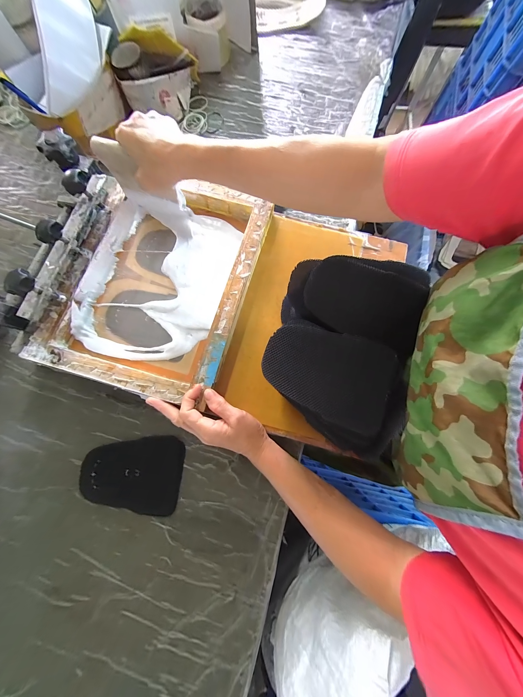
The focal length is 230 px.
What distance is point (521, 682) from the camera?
5.43 inches

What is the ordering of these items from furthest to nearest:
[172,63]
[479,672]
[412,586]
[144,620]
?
1. [172,63]
2. [144,620]
3. [412,586]
4. [479,672]

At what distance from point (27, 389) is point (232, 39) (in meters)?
0.906

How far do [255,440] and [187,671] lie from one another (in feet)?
1.037

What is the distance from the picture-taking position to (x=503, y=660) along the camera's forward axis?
0.481 feet

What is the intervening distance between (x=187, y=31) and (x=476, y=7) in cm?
117.6

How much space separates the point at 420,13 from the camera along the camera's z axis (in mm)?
543

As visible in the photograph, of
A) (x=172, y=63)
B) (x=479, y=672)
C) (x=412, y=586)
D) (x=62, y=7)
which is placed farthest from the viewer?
(x=172, y=63)

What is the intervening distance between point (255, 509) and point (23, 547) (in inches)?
13.30

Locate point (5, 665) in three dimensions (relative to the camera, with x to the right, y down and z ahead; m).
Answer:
(-0.341, 0.422, 0.303)

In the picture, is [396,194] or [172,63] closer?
[396,194]

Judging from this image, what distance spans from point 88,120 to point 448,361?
718mm

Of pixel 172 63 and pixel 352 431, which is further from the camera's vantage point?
pixel 172 63

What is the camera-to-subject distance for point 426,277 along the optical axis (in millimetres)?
288

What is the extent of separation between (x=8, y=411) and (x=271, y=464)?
45.2 centimetres

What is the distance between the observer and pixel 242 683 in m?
0.290

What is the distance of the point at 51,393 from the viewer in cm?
39.3

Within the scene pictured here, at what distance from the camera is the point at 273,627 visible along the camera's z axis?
1.153ft

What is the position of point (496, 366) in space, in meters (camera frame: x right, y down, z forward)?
(0.160, 0.012, 0.155)

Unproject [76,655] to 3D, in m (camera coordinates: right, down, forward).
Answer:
(-0.247, 0.411, 0.305)

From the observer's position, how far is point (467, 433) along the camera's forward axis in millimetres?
168

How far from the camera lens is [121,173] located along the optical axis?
1.081 ft

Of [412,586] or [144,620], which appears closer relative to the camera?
[412,586]
